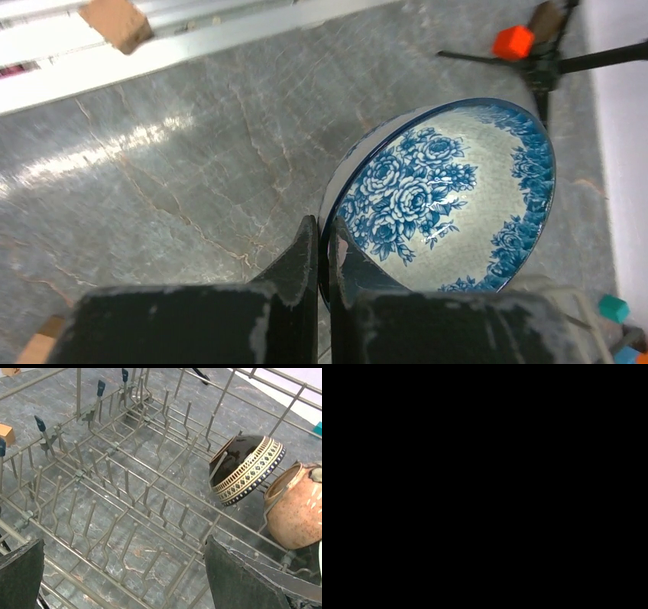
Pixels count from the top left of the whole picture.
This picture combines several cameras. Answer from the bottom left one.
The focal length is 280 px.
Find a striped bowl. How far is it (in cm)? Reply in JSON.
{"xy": [246, 468], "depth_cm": 35.1}
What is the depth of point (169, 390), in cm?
64.6
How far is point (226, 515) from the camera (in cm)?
43.0
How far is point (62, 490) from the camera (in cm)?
43.3
